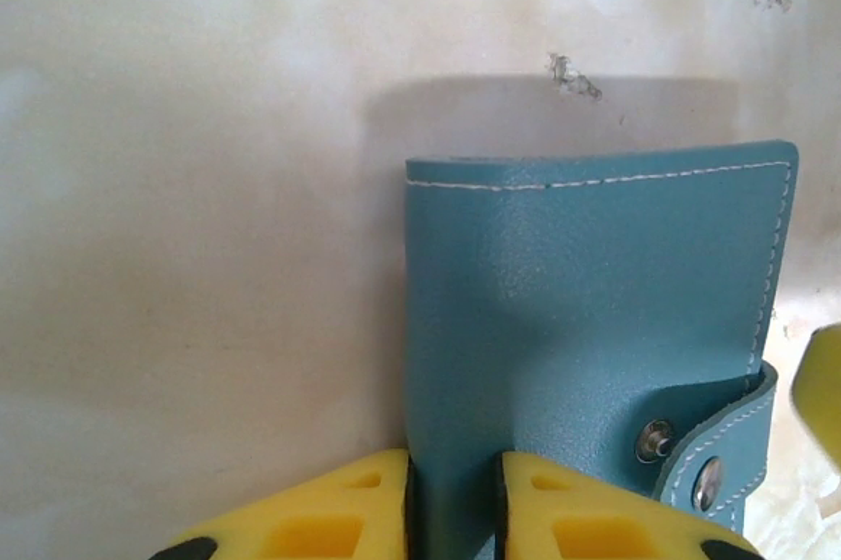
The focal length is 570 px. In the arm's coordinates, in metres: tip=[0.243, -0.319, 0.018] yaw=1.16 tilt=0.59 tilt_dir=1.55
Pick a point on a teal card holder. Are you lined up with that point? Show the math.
Teal card holder: pixel (579, 297)
Going straight down, the gripper lands at: (458, 480)
Error right in the image: about 0.014 m
Error up in the image: about 0.032 m
Image right, in the arm's axes = (cos(yaw), sin(yaw)) = (cos(1.16), sin(1.16)) = (0.399, 0.917)
Image up, in the arm's axes = (-sin(yaw), cos(yaw)) = (-0.917, 0.399)
Move = error right * image right + error up * image up = 0.014 * (0.399, 0.917) + 0.032 * (-0.917, 0.399) = (-0.024, 0.026) m
New position = tip + move = (0.243, -0.319) + (-0.024, 0.026) = (0.219, -0.293) m
Distance to move = sqrt((-0.024)^2 + 0.026^2) = 0.035 m
Lined up (within 0.02 m)? 0.035 >= 0.02, so no
